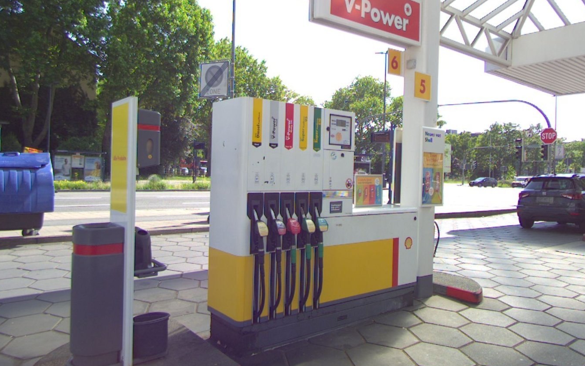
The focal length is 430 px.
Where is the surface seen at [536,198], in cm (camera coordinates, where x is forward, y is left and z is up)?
(1222, -665, -38)

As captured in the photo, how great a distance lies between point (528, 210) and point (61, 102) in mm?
43348

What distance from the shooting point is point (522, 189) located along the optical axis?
1259 cm

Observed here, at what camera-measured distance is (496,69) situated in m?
15.7

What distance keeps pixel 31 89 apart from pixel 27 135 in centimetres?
448

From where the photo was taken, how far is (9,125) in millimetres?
39263

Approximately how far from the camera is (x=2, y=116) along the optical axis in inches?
1284

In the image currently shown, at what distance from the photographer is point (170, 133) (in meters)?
44.1

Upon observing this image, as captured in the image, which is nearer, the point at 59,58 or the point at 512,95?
the point at 512,95

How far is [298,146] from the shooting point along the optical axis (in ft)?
11.9

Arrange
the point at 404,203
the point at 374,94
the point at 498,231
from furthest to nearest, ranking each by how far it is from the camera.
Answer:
the point at 374,94 → the point at 498,231 → the point at 404,203

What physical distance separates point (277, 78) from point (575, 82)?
49448 millimetres

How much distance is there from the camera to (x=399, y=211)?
4.60m

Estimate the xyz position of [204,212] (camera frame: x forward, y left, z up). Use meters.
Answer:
(3.53, 0.73, -0.24)

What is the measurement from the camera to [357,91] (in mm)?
79439

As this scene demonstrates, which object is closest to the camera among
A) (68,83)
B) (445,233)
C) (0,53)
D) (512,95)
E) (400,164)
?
(400,164)

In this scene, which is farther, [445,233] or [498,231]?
[498,231]

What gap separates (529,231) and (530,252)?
3.52 m

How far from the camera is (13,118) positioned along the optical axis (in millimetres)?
39446

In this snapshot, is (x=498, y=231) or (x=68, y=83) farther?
(x=68, y=83)

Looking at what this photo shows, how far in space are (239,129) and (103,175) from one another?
1.04 meters

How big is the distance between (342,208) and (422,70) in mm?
1952

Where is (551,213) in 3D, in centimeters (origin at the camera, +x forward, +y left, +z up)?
(1198, -689, -77)
